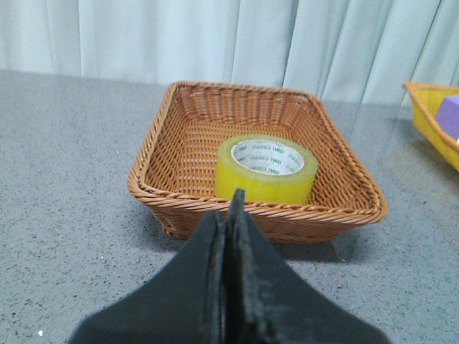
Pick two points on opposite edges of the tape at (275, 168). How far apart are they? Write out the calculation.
Physical size ≈ 10.2 cm
Edge pixels: (217, 163), (315, 174)
Size in pixels = √((315 − 217)² + (174 − 163)²) = 99 px
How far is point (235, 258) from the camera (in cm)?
8.7
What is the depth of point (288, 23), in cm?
71.7
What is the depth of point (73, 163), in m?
0.454
